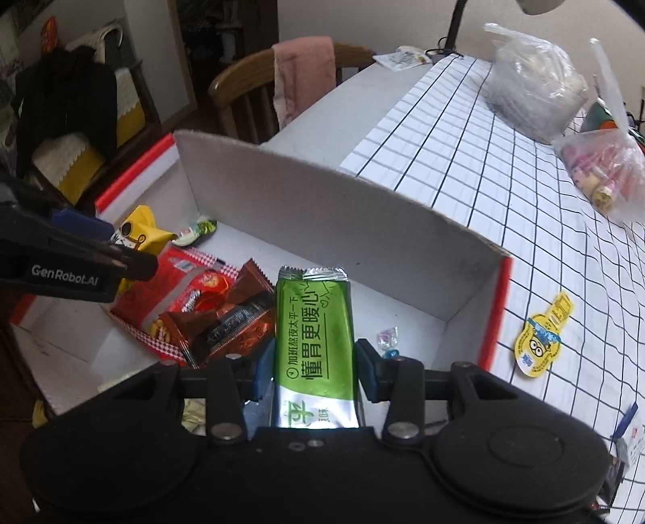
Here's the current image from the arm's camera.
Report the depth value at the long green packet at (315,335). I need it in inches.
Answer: Approximately 5.5 inches
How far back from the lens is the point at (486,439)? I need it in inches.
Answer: Approximately 1.9 inches
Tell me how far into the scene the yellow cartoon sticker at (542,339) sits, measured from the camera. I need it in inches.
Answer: Approximately 8.8 inches
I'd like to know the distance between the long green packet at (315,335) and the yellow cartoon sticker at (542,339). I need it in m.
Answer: Approximately 0.237 metres
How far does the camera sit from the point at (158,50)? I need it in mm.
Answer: Approximately 1225 millimetres
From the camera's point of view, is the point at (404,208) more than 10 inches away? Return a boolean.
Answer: False
